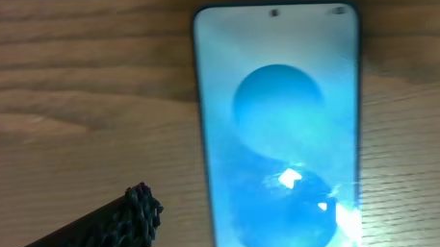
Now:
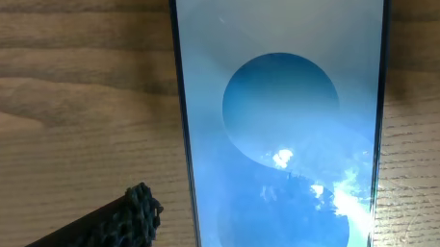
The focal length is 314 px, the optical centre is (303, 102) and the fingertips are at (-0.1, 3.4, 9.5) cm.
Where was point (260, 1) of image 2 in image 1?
[260, 25]
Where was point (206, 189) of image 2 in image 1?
[220, 180]
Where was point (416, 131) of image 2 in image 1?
[391, 126]
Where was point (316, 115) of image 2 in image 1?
[307, 115]
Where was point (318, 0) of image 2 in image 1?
[305, 23]
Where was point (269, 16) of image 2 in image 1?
[267, 36]
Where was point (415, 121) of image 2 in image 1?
[390, 118]
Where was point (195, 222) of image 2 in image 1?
[211, 210]
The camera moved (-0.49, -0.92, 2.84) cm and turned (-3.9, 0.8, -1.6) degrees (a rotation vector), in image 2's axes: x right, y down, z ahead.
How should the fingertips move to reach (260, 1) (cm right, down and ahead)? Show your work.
Match in image 1: (260, 25)
Lens distortion: small
With the camera's turn undone = (260, 25) rotated by (3.9, -0.8, 1.6) degrees = (257, 0)
Shift in x = 257 - 260 = -3 px, too small to triangulate
Depth ≈ 10.5 cm
Right of the camera = (x - centre x) * depth / focal length = (260 - 303) * 10.5 / 314 = -1.4 cm
Down from the camera = (y - centre y) * depth / focal length = (1 - 102) * 10.5 / 314 = -3.4 cm
Offset = (right, down, depth) - fingertips = (-1.4, -3.4, 10.5) - (-0.1, 3.4, 9.5) = (-1.3, -6.8, 1.0) cm
Between the fingers? no
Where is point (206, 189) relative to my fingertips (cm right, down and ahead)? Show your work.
Match in image 1: (220, 180)
Lens distortion: small
With the camera's turn undone = (220, 180) rotated by (3.9, -0.8, 1.6) degrees = (215, 156)
Shift in y = 156 - 189 = -33 px
Pixels from centre = 156 - 102 = 54 px
Depth = (focal length * move down - pixels from centre * move ahead) / shift = (314 * (-0.92) - 54 * 2.84) / (-33) = (-288.88 - 153.36) / (-33) = -442.24 / (-33) = 13.4 cm
Right of the camera = (x - centre x) * depth / focal length = (206 - 303) * 13.4 / 314 = -4.1 cm
Down from the camera = (y - centre y) * depth / focal length = (189 - 102) * 13.4 / 314 = 3.7 cm
Offset = (right, down, depth) - fingertips = (-4.1, 3.7, 13.4) - (-0.1, 3.4, 9.5) = (-4.0, 0.3, 3.9) cm
Between the fingers? no
